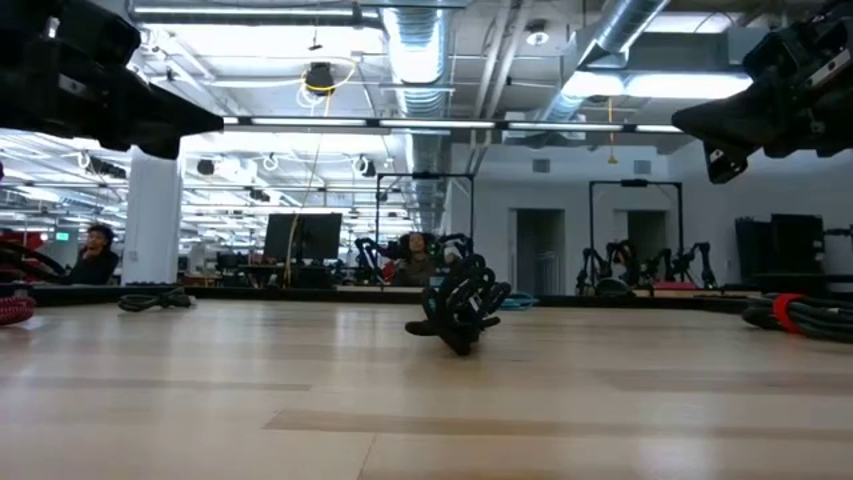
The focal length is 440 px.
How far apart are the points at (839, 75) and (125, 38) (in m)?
0.572
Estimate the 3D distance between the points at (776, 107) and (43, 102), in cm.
54.1
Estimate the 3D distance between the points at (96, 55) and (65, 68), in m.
0.053
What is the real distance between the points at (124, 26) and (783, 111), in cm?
55.1
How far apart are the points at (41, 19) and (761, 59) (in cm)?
64.3
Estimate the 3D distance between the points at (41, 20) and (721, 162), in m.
0.659
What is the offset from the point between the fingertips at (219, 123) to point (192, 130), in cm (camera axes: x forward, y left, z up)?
-1.1, 1.8, -0.9
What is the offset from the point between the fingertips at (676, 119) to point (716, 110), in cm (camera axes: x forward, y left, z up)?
-1.5, -2.5, 0.4
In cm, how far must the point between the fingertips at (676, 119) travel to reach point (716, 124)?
3.1
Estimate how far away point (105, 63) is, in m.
0.376
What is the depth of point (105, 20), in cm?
35.0
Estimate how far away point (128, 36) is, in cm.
38.7
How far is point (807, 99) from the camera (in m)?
0.341
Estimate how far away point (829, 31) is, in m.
0.312
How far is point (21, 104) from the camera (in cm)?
28.6
